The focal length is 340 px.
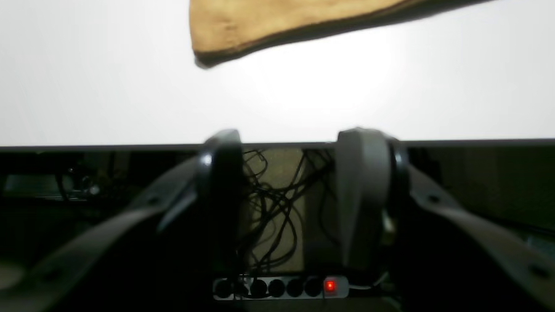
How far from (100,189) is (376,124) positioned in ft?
1.97

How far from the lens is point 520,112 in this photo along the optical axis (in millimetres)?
127

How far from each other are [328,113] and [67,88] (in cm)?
12.4

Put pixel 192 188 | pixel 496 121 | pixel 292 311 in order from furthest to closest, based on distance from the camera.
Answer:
pixel 292 311
pixel 496 121
pixel 192 188

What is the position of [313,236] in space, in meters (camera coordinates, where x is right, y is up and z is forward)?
(0.091, -0.202, 0.832)

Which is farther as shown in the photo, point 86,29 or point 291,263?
point 291,263

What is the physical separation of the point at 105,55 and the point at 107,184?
1.697 feet

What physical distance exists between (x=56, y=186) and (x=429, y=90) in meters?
0.68

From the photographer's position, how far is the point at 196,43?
151mm

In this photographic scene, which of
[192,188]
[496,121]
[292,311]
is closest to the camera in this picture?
[192,188]

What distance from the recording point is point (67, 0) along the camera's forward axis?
0.18 m

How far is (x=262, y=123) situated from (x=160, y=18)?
0.243 ft

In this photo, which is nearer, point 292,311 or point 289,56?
point 289,56

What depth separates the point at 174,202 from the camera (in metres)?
0.09

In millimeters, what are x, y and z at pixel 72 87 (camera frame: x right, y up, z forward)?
(-96, 32, 165)

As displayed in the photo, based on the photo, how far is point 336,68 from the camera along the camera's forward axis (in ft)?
0.47

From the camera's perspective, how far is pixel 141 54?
0.533ft

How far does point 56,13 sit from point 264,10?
0.11 m

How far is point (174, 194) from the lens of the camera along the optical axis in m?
0.09

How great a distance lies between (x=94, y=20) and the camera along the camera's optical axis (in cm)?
17.2

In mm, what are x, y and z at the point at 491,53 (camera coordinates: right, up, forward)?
(89, 42, 134)

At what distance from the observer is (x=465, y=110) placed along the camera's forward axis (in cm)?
13.1

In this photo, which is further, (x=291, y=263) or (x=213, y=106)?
(x=291, y=263)
